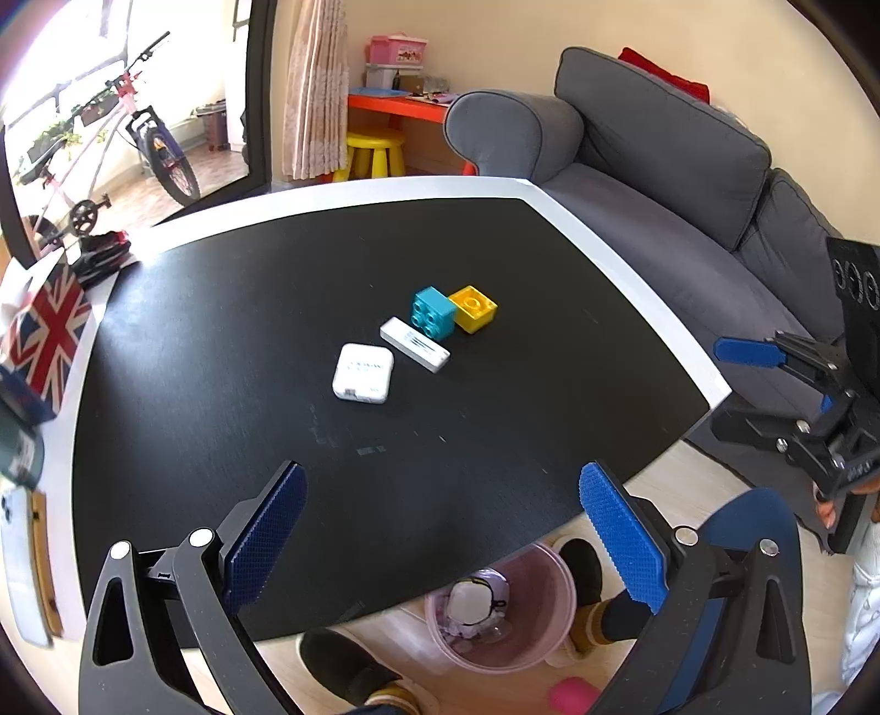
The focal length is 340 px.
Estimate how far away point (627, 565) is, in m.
0.07
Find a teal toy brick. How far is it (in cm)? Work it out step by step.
Location: (435, 311)
Edge pixels: (414, 299), (453, 329)
Size in the image = √((453 - 414)² + (329 - 299)²) = 49 px
True size ≈ 4.1 cm
Depth = focal length × true size / size in the image = 340 × 4.1 / 49 = 28.4 cm
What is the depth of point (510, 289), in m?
0.35
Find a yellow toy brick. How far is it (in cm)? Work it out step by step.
Location: (474, 311)
Edge pixels: (452, 294), (487, 323)
Size in the image = √((487 - 452)² + (323 - 294)²) = 45 px
True size ≈ 4.0 cm
Depth = focal length × true size / size in the image = 340 × 4.0 / 45 = 30.2 cm
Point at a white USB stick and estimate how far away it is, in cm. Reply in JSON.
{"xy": [395, 331], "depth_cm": 27.5}
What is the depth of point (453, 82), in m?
1.16
